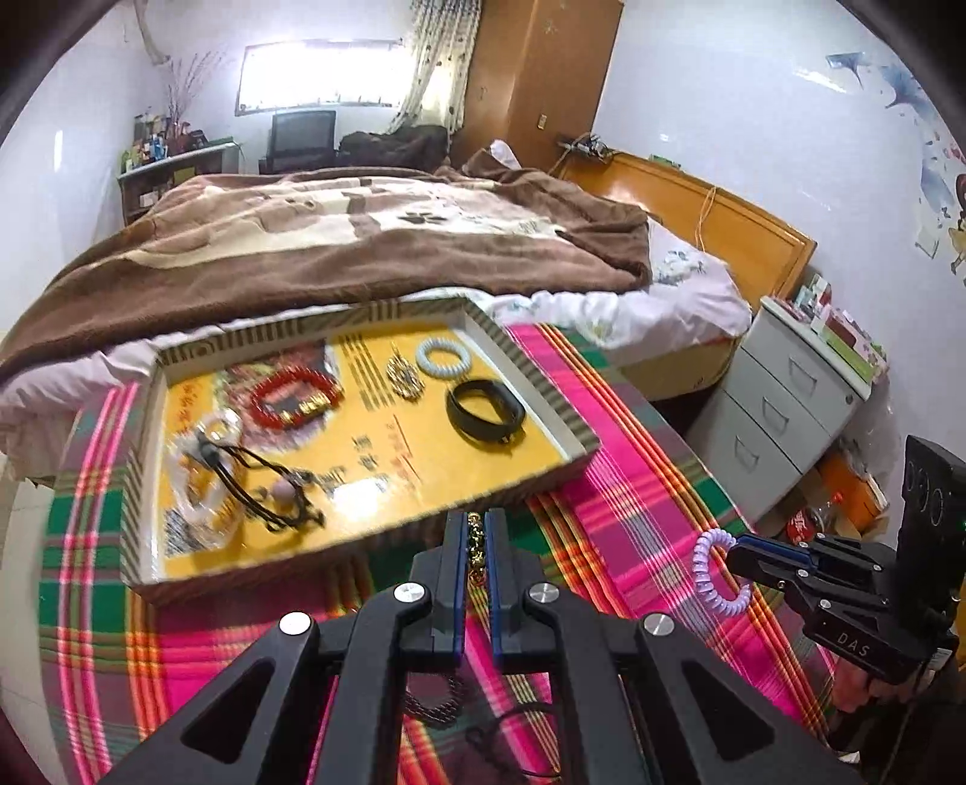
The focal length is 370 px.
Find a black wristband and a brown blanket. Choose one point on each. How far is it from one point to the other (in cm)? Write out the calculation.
Black wristband: at (481, 429), depth ≈ 27.8 cm
Brown blanket: at (229, 246), depth ≈ 57.4 cm
Difference across the image ≈ 63.3 cm
Depth difference = 57.4 - 27.8 = 29.6 cm
Distance = √(difference across the image² + depth difference²) = √(63.3² + 29.6²) = 69.9 cm
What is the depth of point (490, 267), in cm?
72.6
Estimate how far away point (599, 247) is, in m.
0.97
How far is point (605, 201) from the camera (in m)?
1.21
